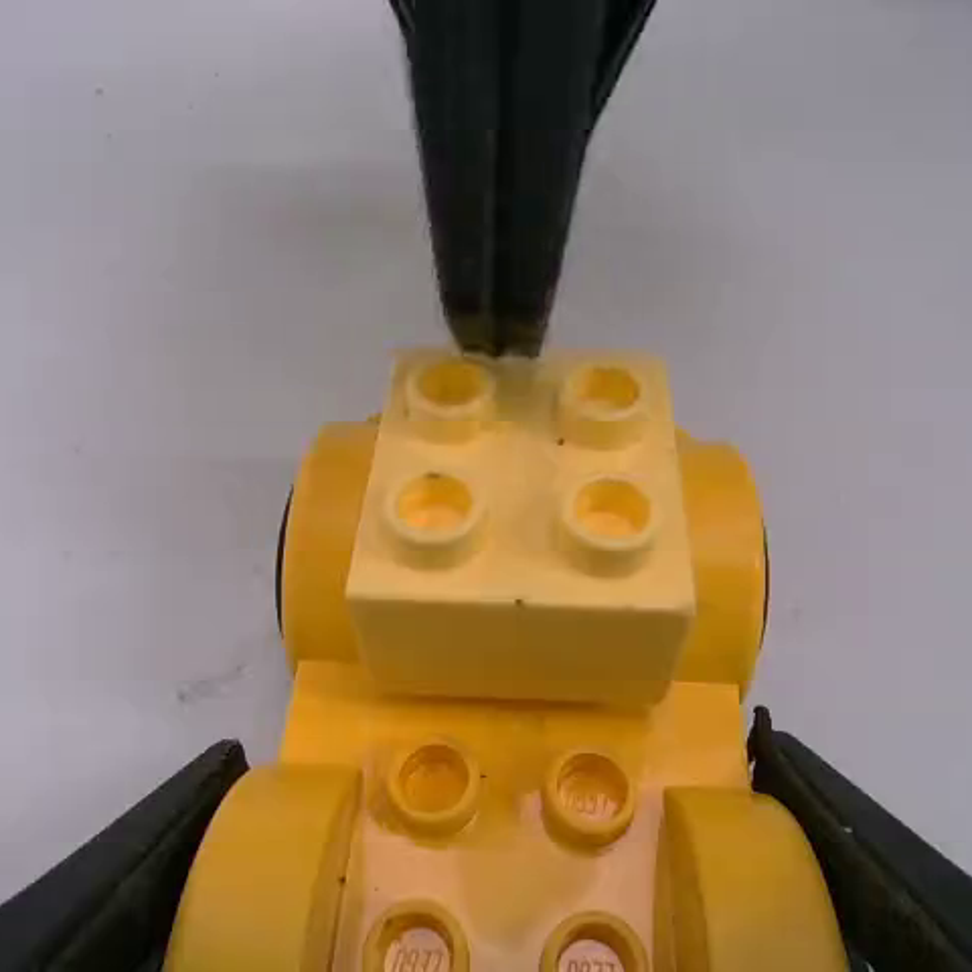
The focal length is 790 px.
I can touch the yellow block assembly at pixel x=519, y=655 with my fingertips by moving 0.2 centimeters right, 2.5 centimeters up and 0.8 centimeters back.
